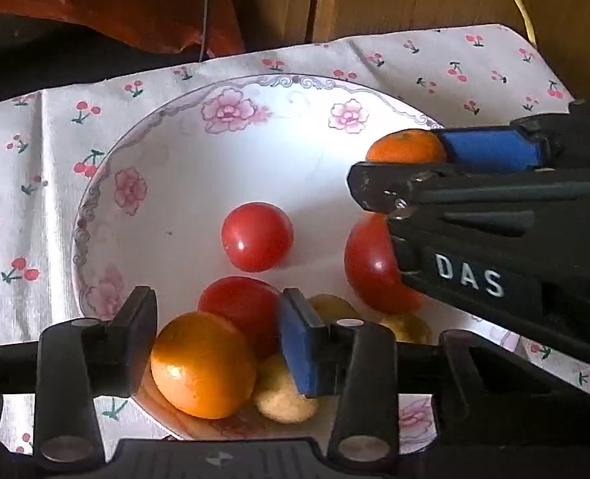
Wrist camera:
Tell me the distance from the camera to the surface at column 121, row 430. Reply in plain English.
The surface at column 121, row 430 lies at roughly 173 mm from the camera.
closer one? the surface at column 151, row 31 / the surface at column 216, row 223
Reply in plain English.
Weighing the surface at column 151, row 31 against the surface at column 216, row 223 for camera distance, the nearer is the surface at column 216, row 223.
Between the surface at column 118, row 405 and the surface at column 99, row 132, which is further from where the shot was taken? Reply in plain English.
Given the surface at column 99, row 132 and the surface at column 118, row 405, the farther one from the lens is the surface at column 99, row 132.
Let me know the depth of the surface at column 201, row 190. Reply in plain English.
In camera coordinates, the surface at column 201, row 190 has a depth of 225 mm.
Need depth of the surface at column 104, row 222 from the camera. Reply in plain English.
The camera sees the surface at column 104, row 222 at a depth of 190 mm.
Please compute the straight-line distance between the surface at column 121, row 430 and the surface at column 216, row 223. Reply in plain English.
The distance from the surface at column 121, row 430 to the surface at column 216, row 223 is 98 mm.
